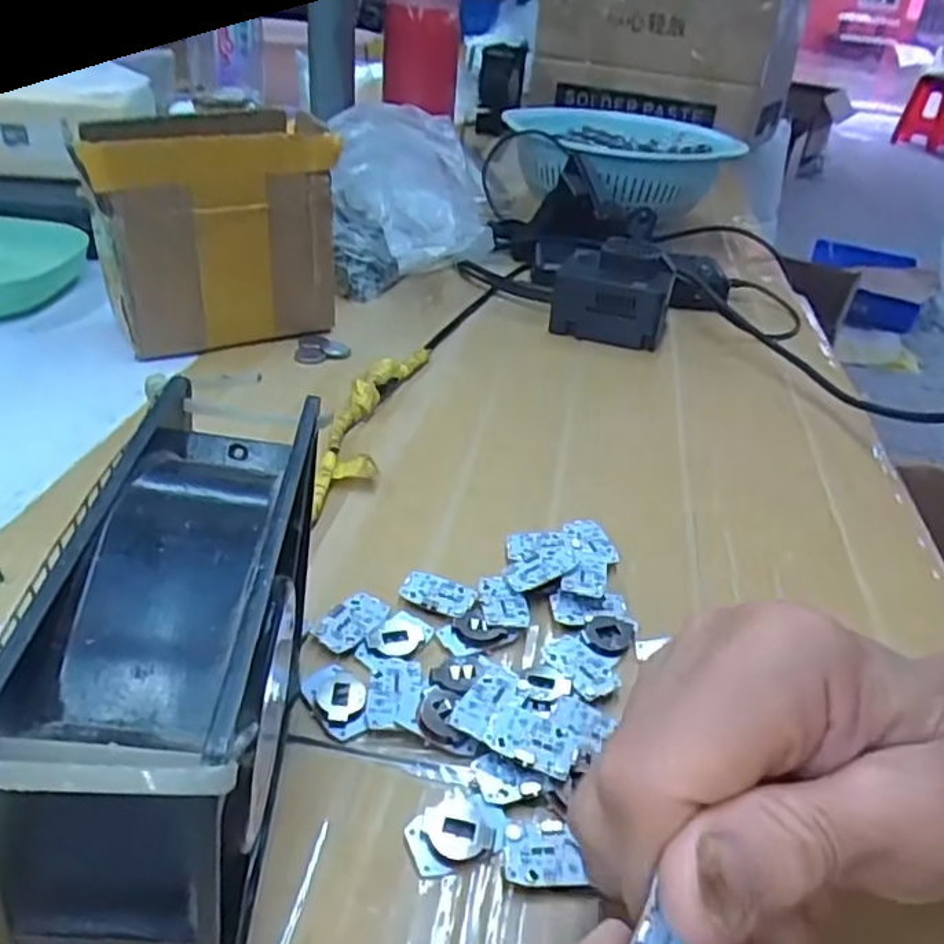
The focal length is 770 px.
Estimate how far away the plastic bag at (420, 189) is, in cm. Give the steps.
Edges: (368, 103), (368, 301)
Actual size: about 14.4 cm
Size in the image = 301 - 103 = 198 px
Distance from the camera = focal length * actual size / size in the image = 770 * 14.4 / 198 = 56.0 cm
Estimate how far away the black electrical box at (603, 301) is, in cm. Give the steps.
Edges: (555, 279), (669, 301)
Actual size: about 8.3 cm
Size in the image = sqrt((669 - 555)^2 + (301 - 279)^2) = 116 px
Distance from the camera = focal length * actual size / size in the image = 770 * 8.3 / 116 = 55.1 cm
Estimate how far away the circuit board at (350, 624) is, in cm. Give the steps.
Edges: (323, 647), (377, 597)
Actual size: about 2.8 cm
Size in the image = sqrt((377 - 323)^2 + (647 - 597)^2) = 74 px
Distance from the camera = focal length * actual size / size in the image = 770 * 2.8 / 74 = 29.1 cm
